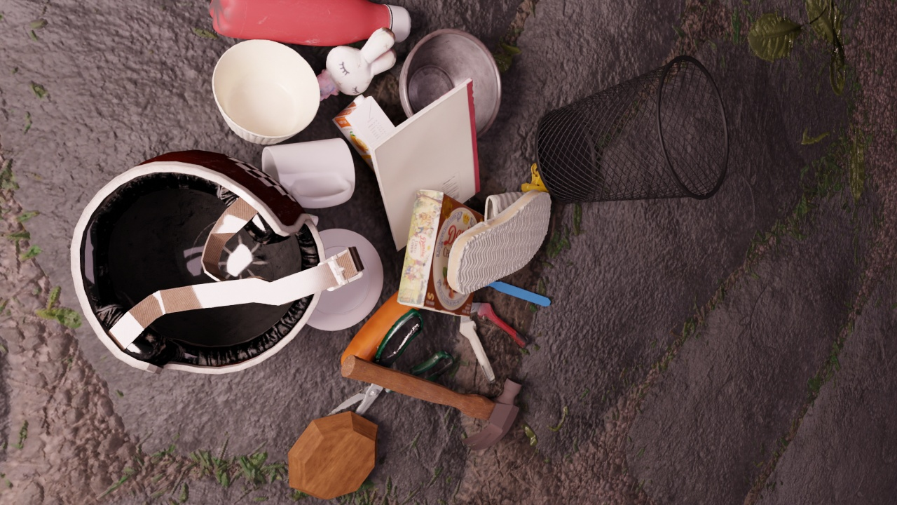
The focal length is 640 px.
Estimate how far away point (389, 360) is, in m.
0.875
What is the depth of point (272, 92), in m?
0.700
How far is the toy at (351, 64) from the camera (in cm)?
78.8
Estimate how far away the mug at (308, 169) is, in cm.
75.8
